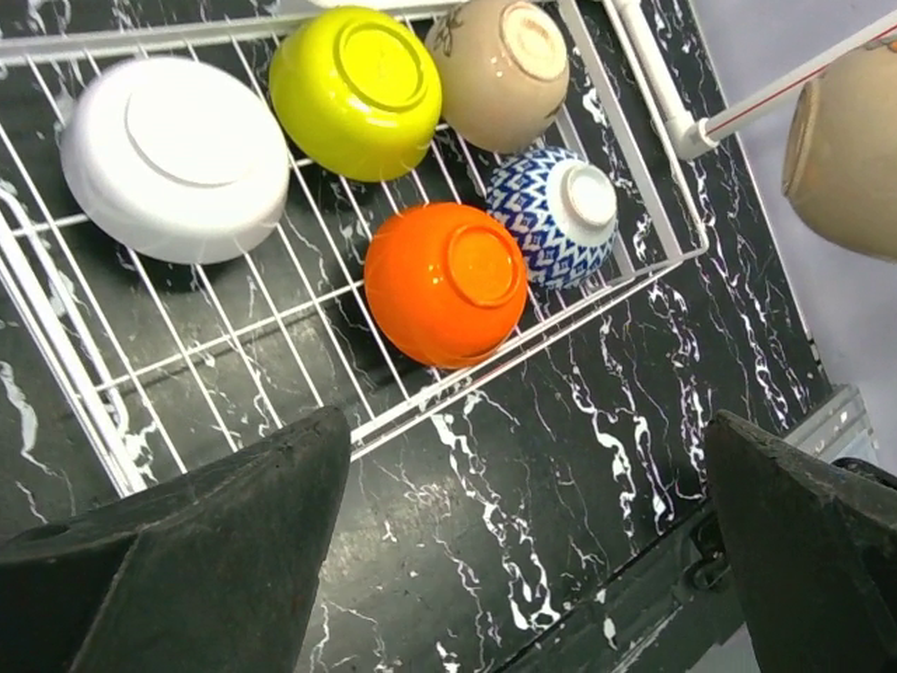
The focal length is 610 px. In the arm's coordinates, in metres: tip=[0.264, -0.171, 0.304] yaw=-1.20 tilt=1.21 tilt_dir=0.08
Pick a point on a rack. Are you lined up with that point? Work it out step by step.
Rack: at (196, 354)
Spot straight below the gripper: (248, 456)
Gap right in the picture ≈ -0.035 m
Gap up in the picture ≈ 0.061 m
Picture right, in the arm's axes = (cos(yaw), sin(yaw)) = (cos(-1.20), sin(-1.20)) = (0.362, -0.932)
Picture up, in the arm's axes = (-sin(yaw), cos(yaw)) = (0.932, 0.362)
Move = gap right · picture right + gap up · picture up = -0.035 · (0.362, -0.932) + 0.061 · (0.932, 0.362) = (0.044, 0.055) m
Goal = tip + move = (0.264, -0.171) + (0.044, 0.055) = (0.308, -0.116) m
Distance to move = √(0.044² + 0.055²) = 0.070 m
Lined up (within 0.02 m)? 0.070 ≥ 0.02, so no
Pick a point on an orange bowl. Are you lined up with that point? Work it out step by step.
Orange bowl: at (443, 262)
Spot straight below the gripper: (248, 456)
Gap right in the picture ≈ 0.078 m
Gap up in the picture ≈ 0.116 m
Picture right, in the arm's axes = (cos(yaw), sin(yaw)) = (cos(-1.20), sin(-1.20)) = (0.362, -0.932)
Picture up, in the arm's axes = (-sin(yaw), cos(yaw)) = (0.932, 0.362)
Move = gap right · picture right + gap up · picture up = 0.078 · (0.362, -0.932) + 0.116 · (0.932, 0.362) = (0.136, -0.031) m
Goal = tip + move = (0.264, -0.171) + (0.136, -0.031) = (0.400, -0.202) m
Distance to move = √(0.136² + (-0.031)²) = 0.139 m
Lined up (within 0.02 m)? 0.139 ≥ 0.02, so no
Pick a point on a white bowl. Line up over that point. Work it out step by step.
White bowl: at (175, 154)
Spot straight below the gripper: (248, 456)
Gap right in the picture ≈ -0.069 m
Gap up in the picture ≈ 0.138 m
Picture right, in the arm's axes = (cos(yaw), sin(yaw)) = (cos(-1.20), sin(-1.20)) = (0.362, -0.932)
Picture up, in the arm's axes = (-sin(yaw), cos(yaw)) = (0.932, 0.362)
Move = gap right · picture right + gap up · picture up = -0.069 · (0.362, -0.932) + 0.138 · (0.932, 0.362) = (0.104, 0.114) m
Goal = tip + move = (0.264, -0.171) + (0.104, 0.114) = (0.368, -0.057) m
Distance to move = √(0.104² + 0.114²) = 0.154 m
Lined up already (within 0.02 m)? 0.154 ≥ 0.02, so no
